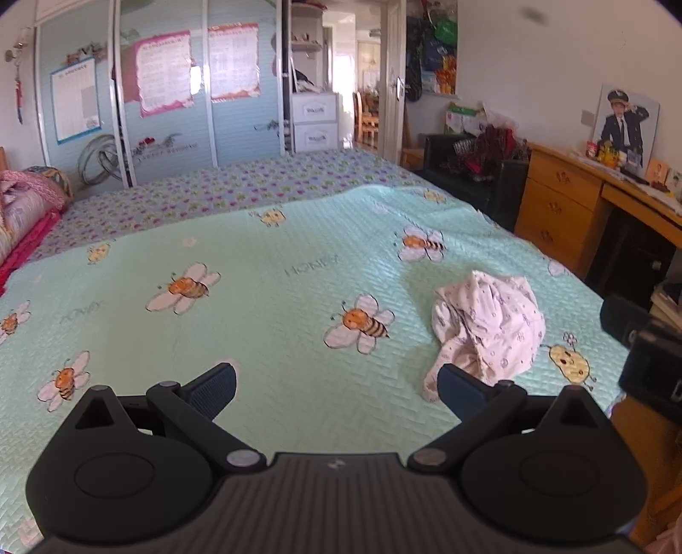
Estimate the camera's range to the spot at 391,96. About 2.48 m
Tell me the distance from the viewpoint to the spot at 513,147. About 1.50 m
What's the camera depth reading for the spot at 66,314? About 0.53 m
